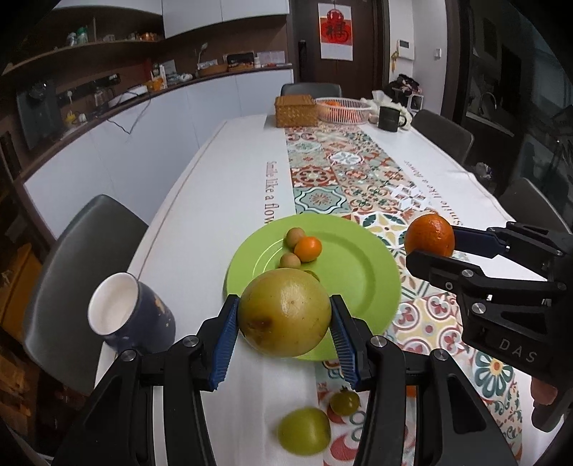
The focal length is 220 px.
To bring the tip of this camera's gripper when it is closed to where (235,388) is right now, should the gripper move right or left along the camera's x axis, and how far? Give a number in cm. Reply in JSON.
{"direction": "left", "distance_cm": 5.1}

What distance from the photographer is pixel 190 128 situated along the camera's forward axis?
5.064 feet

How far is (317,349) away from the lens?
203 mm

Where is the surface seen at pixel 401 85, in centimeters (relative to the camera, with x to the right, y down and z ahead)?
(110.1, -147.5, 143.9)

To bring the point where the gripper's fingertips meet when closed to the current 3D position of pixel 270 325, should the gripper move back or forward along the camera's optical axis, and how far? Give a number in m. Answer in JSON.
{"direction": "back", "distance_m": 0.043}

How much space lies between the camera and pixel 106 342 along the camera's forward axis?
153 millimetres

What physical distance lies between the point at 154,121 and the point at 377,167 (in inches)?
50.02

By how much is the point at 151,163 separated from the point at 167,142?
259 millimetres

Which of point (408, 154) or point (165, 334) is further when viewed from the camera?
point (408, 154)

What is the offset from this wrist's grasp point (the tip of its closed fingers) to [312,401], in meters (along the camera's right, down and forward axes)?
(0.029, 0.124, 0.048)

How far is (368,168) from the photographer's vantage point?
0.492 m

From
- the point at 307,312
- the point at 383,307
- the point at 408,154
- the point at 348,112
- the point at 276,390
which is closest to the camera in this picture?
the point at 307,312

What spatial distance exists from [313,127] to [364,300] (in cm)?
70.4

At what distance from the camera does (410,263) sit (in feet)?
0.413

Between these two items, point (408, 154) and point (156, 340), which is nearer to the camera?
point (156, 340)

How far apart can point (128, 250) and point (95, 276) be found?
0.098m

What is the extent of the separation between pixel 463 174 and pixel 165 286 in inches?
31.50

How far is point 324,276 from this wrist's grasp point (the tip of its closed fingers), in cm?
15.9

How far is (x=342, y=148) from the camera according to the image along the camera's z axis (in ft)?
1.911

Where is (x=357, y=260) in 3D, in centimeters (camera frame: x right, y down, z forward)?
(10.1, 2.4, 29.3)

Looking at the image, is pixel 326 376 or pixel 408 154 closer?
pixel 326 376

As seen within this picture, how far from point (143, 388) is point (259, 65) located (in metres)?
2.113

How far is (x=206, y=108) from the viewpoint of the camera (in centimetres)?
153.7

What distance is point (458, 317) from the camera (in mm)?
217

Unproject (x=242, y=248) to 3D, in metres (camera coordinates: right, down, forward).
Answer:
(-0.057, 0.006, 0.303)

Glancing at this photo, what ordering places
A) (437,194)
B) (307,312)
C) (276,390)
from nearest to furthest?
(307,312) → (276,390) → (437,194)

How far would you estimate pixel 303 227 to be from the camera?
0.330 m
